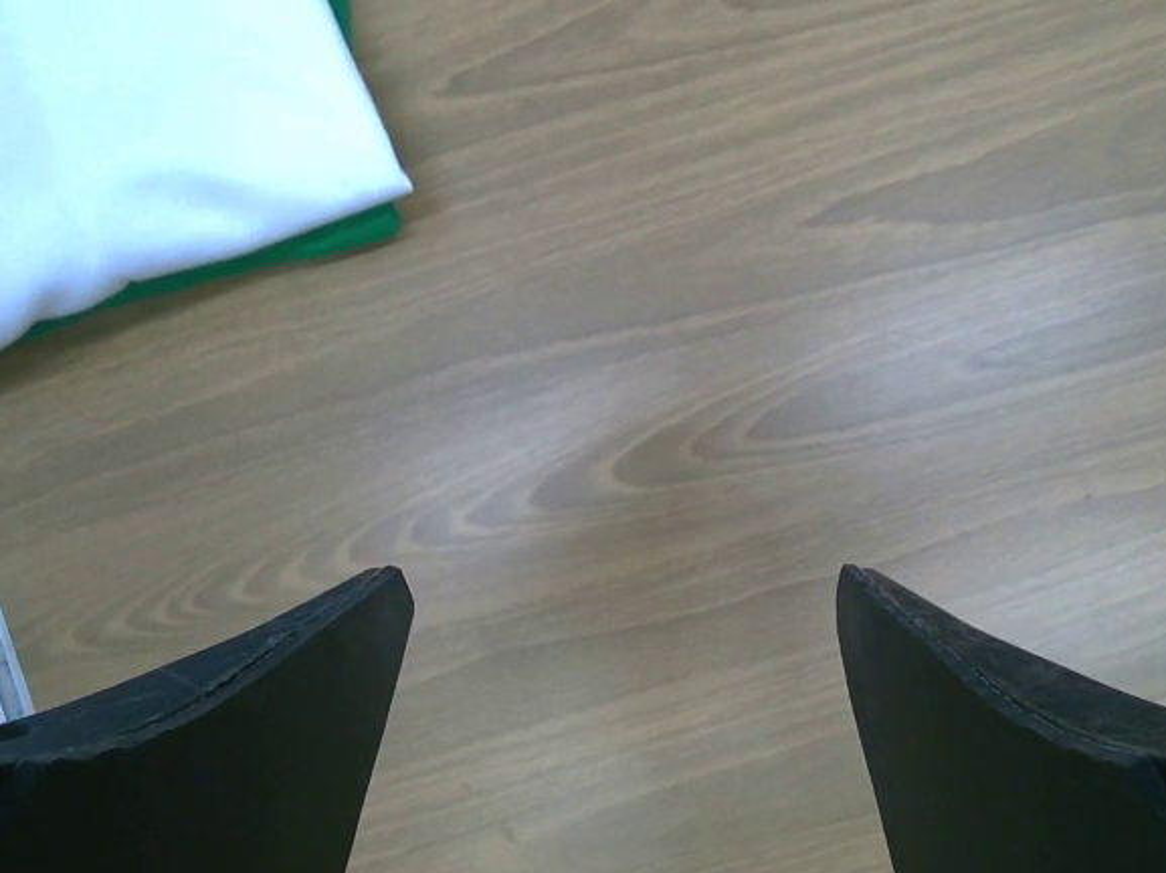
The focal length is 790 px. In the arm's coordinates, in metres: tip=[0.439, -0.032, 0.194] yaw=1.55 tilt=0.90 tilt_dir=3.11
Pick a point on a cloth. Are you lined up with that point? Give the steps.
Cloth: pixel (182, 136)
Going straight down, the gripper lands at: (632, 541)
Error right in the picture ≈ -0.147 m
Error up in the picture ≈ 0.138 m
Picture right, in the arm's axes = (cos(yaw), sin(yaw)) = (cos(1.55), sin(1.55)) = (0.021, 1.000)
Picture up, in the arm's axes = (-sin(yaw), cos(yaw)) = (-1.000, 0.021)
Move = error right · picture right + error up · picture up = -0.147 · (0.021, 1.000) + 0.138 · (-1.000, 0.021) = (-0.141, -0.144) m
New position = tip + move = (0.439, -0.032) + (-0.141, -0.144) = (0.298, -0.176) m
Distance to move = √((-0.141)² + (-0.144)²) = 0.202 m
Lined up (within 0.02 m)? 0.202 ≥ 0.02, so no
